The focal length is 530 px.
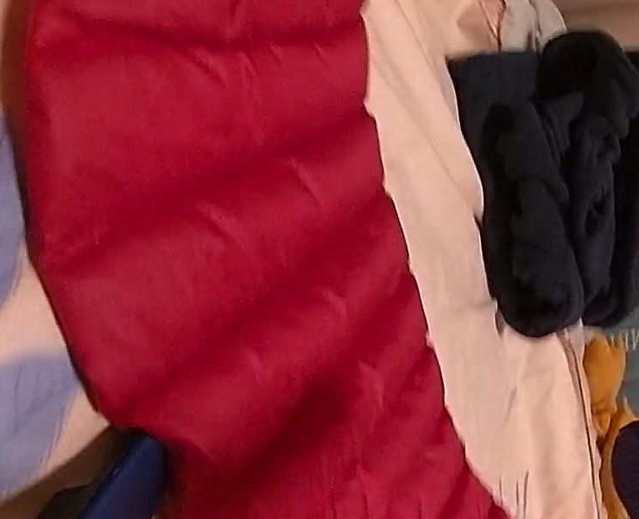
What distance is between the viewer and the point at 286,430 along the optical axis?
0.450 ft

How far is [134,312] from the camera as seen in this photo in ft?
0.35

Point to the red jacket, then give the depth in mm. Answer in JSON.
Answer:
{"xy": [261, 253], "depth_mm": 135}

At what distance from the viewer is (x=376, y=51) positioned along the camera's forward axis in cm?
29.6

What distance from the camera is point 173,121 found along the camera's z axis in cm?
11.2

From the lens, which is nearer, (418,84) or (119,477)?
(119,477)

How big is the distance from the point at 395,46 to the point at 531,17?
0.35 meters

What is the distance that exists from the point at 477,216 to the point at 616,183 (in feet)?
0.61

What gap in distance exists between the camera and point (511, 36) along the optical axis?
54.5cm

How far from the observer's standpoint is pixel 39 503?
8.7 cm

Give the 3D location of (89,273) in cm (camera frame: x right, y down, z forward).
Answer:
(-4.6, 0.2, 10.0)

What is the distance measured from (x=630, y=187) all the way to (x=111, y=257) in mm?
545

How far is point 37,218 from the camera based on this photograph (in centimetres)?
9.3

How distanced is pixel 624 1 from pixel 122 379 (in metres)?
1.43

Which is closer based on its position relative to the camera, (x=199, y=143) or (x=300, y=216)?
(x=199, y=143)

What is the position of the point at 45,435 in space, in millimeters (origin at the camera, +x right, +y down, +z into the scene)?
(-56, 34, 92)

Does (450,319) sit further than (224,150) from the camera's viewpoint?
Yes

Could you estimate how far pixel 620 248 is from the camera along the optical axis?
0.51m
